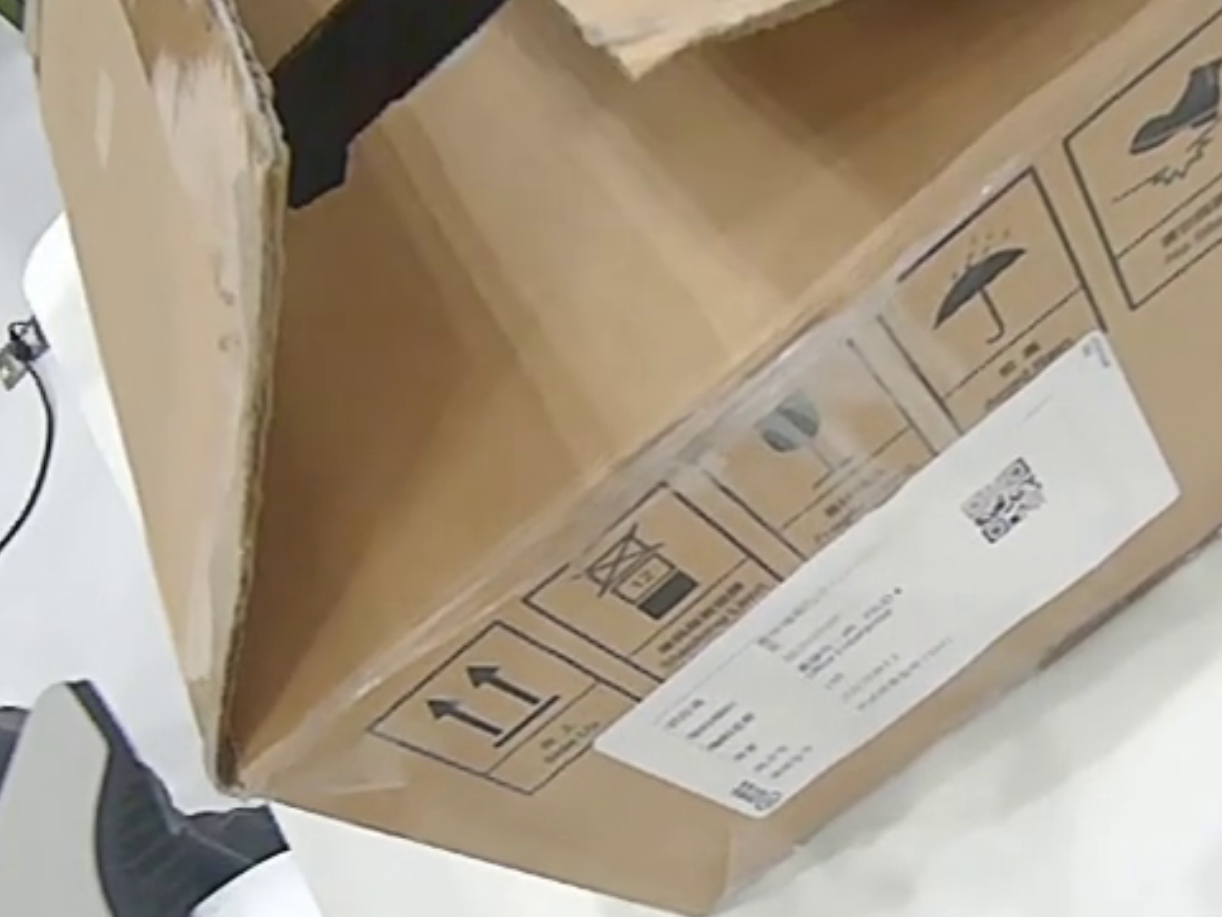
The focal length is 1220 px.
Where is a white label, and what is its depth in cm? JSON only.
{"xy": [1058, 476], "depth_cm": 25.5}
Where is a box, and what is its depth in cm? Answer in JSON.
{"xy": [753, 168], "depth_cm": 20.7}
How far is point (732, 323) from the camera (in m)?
0.20
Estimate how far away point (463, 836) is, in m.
0.26
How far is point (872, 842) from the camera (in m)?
0.33
